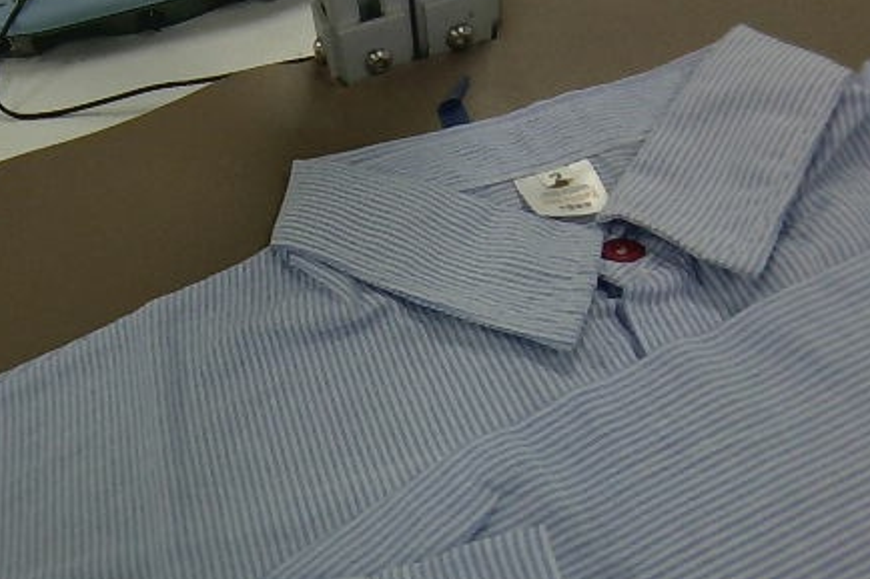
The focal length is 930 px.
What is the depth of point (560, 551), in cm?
22.6
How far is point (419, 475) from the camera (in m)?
0.25
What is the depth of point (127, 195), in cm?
35.1
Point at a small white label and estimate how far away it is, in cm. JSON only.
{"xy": [568, 191], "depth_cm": 30.3}
